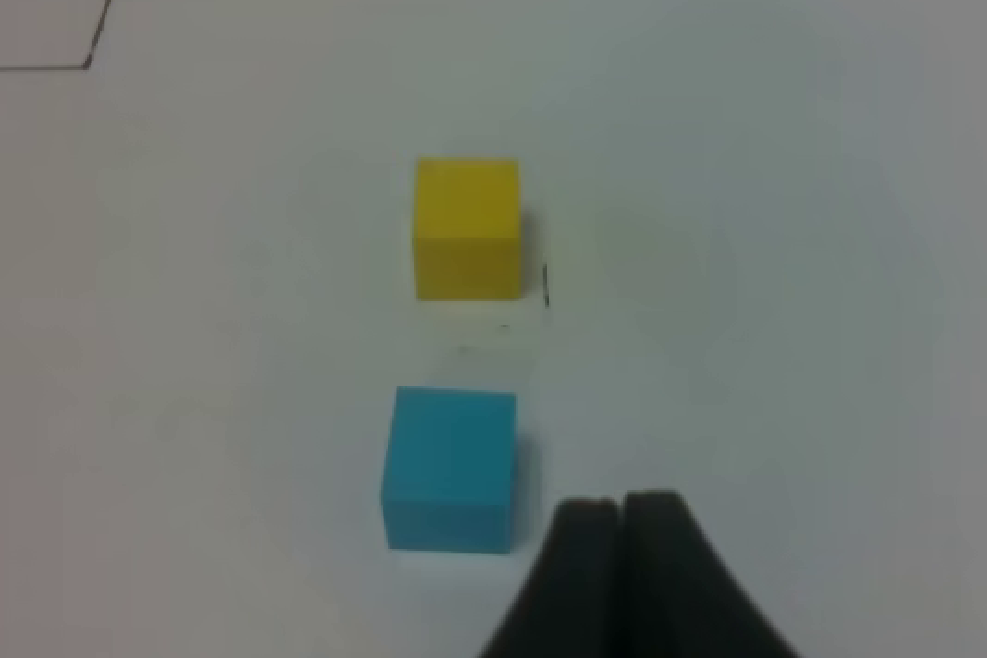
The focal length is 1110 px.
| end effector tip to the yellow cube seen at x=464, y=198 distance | 308 mm. |
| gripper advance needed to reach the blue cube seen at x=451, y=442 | 210 mm. |
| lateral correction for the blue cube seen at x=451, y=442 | Left. |
